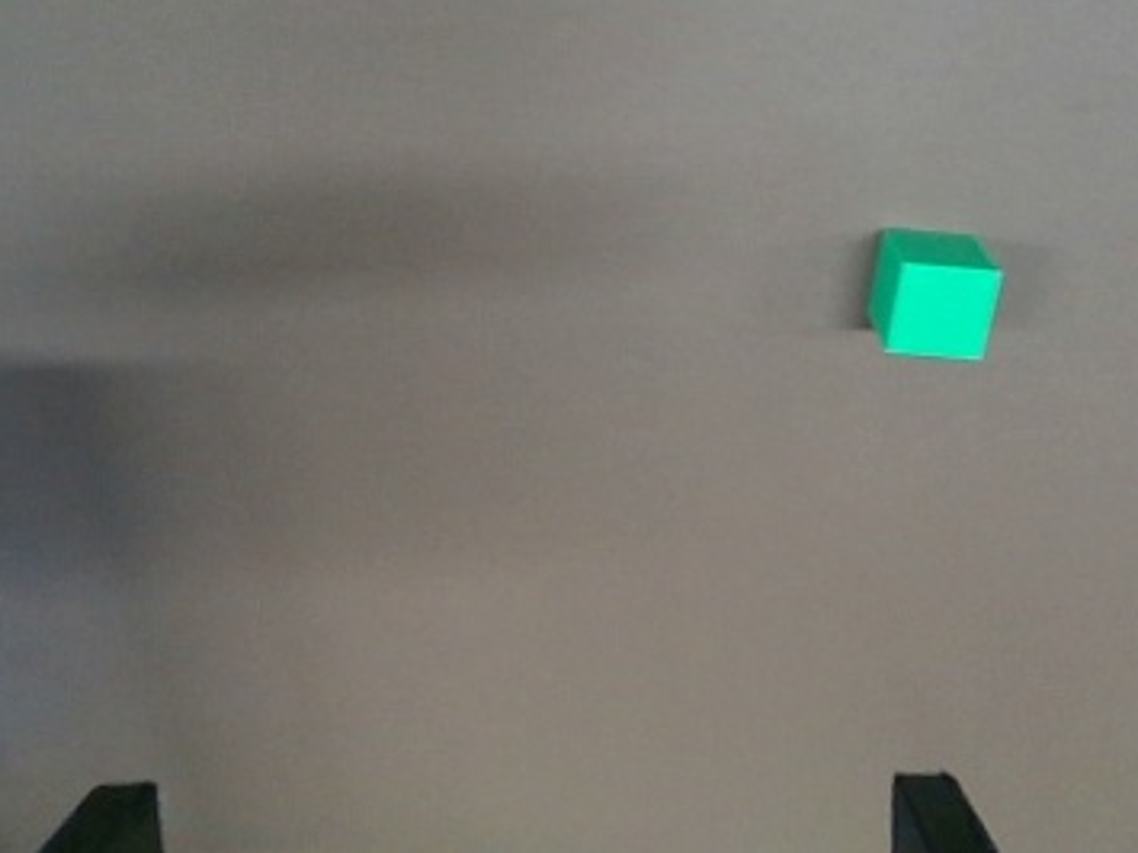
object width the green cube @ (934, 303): 4.3 cm.
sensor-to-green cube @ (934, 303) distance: 43.2 cm.
